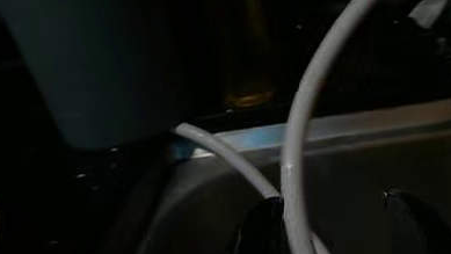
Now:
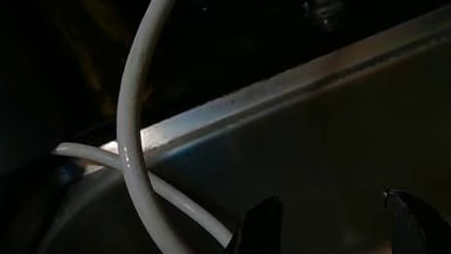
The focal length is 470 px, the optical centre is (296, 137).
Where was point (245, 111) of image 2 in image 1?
[363, 136]
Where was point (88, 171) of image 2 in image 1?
[197, 154]
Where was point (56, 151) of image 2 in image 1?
[175, 130]
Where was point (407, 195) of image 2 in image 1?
on the gripper
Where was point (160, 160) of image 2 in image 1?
[268, 163]
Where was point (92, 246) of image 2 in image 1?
[192, 230]
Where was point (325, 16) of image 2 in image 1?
out of view
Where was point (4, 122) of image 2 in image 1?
[140, 93]
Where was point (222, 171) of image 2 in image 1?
[325, 187]
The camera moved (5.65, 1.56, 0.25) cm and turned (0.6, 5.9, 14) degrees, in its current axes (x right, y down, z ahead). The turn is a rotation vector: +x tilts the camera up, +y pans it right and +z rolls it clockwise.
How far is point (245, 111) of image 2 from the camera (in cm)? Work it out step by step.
Match in image 1: (363, 136)
Lens distortion: small
Corrected for the turn = (363, 136) rotated by (-0.6, -5.9, -14) degrees = (313, 131)
Parallax in x = 313 - 245 = 68 px
Pixels from centre = 313 - 296 = 17 px
Depth = (focal length · move right - pixels from centre · move ahead) / parallax = (470 · 5.65 - 17 · 0.25) / 68 = (2655.5 - 4.25) / 68 = 2651.25 / 68 = 39.0 cm
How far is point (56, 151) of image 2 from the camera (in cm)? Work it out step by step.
Match in image 1: (175, 130)
Lens distortion: small
Corrected for the turn = (175, 130) rotated by (-0.6, -5.9, -14) degrees = (125, 171)
Parallax in x = 125 - 56 = 69 px
Pixels from centre = 125 - 296 = -171 px
Depth = (focal length · move right - pixels from centre · move ahead) / parallax = (470 · 5.65 - (-171) · 0.25) / 69 = (2655.5 - (-42.75)) / 69 = 2698.25 / 69 = 39.1 cm
